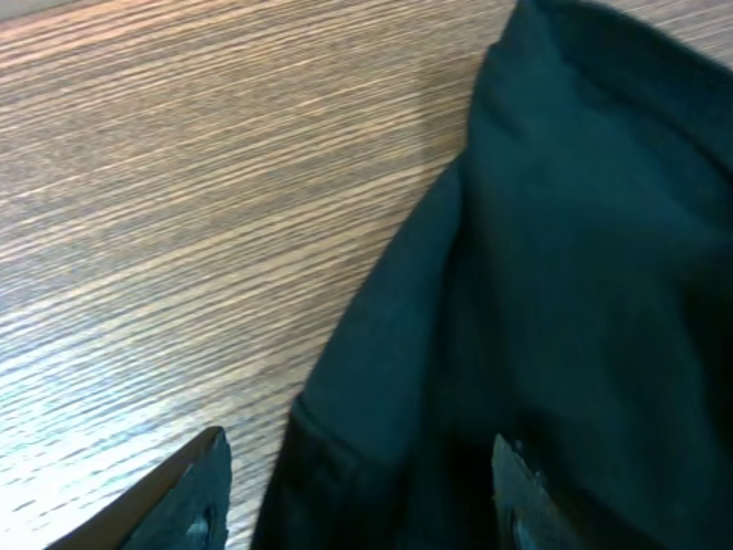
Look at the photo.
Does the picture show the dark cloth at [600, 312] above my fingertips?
yes

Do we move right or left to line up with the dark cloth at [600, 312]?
right

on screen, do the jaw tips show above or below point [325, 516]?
above

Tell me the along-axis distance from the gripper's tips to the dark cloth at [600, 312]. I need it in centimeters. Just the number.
4.9

